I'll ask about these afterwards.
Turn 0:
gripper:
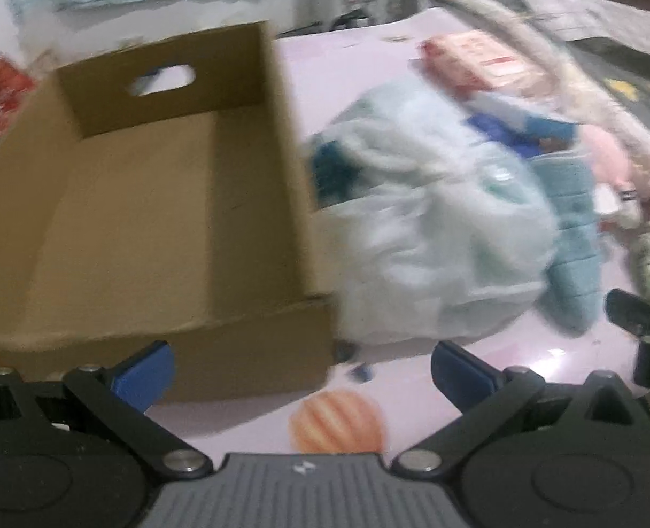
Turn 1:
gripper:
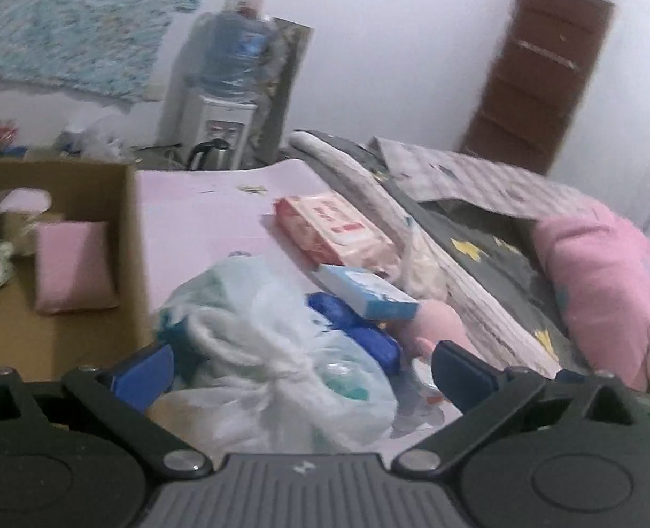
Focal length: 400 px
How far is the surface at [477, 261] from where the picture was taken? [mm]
690 millimeters
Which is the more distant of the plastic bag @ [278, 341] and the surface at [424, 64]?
the surface at [424, 64]
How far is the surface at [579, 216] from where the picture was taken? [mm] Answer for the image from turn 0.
271 millimeters
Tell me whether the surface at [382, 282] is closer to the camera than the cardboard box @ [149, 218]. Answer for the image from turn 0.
yep
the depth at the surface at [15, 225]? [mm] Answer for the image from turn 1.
350 millimeters
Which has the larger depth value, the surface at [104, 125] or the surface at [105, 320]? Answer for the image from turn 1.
the surface at [104, 125]
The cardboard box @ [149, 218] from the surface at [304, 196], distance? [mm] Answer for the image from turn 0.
209 millimeters
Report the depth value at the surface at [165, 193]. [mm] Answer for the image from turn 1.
615 millimeters
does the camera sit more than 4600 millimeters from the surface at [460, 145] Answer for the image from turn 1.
nope
